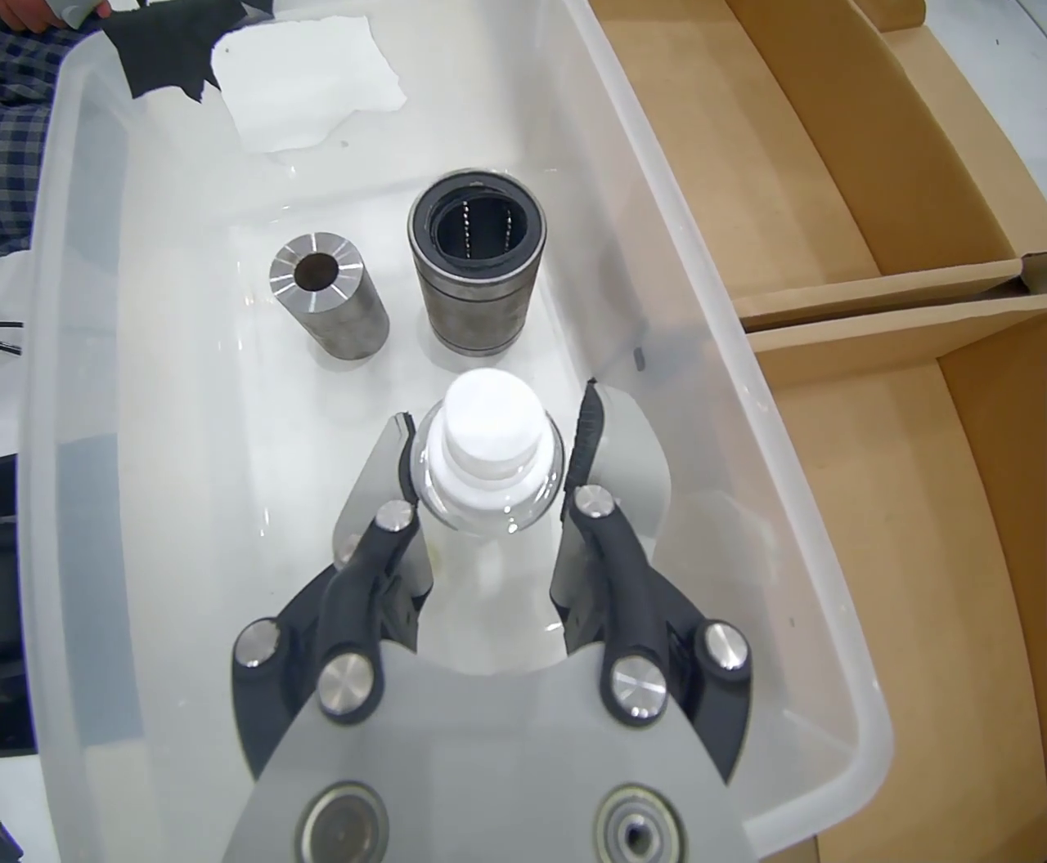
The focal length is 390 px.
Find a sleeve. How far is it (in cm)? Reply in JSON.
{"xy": [331, 297], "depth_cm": 15.5}
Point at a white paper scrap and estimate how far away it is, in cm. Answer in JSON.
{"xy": [305, 82], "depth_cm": 16.1}
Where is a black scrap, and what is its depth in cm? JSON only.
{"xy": [173, 42], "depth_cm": 13.2}
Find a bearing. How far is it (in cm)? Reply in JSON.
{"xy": [478, 268], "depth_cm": 13.9}
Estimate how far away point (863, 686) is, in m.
0.088
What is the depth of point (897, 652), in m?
0.181
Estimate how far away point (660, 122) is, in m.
0.248
